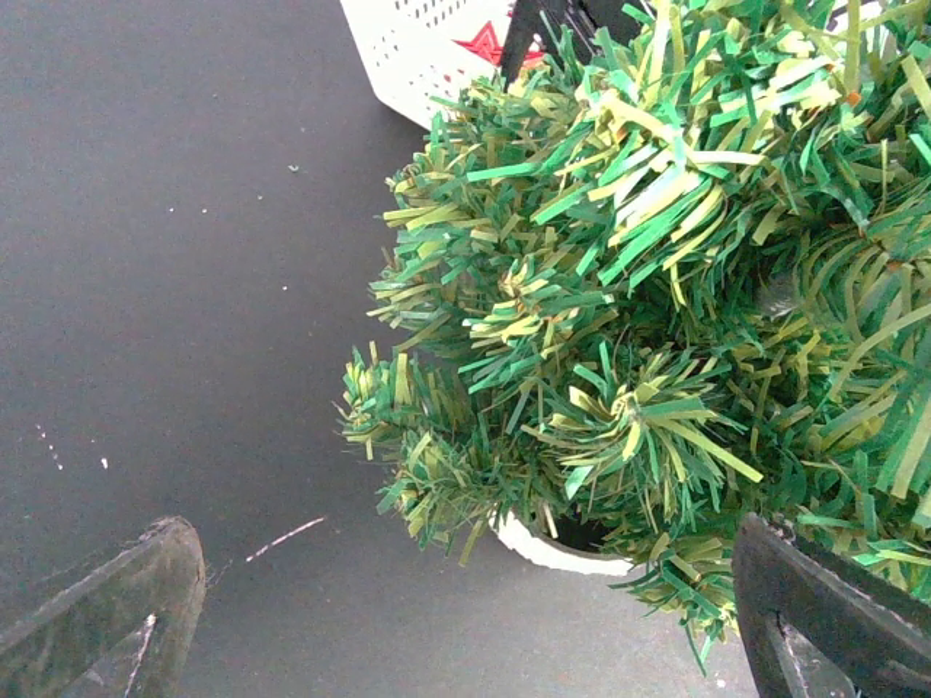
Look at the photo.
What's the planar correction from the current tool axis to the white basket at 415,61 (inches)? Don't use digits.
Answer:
left by two inches, up by three inches
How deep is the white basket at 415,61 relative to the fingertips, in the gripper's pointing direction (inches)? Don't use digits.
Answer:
thirteen inches
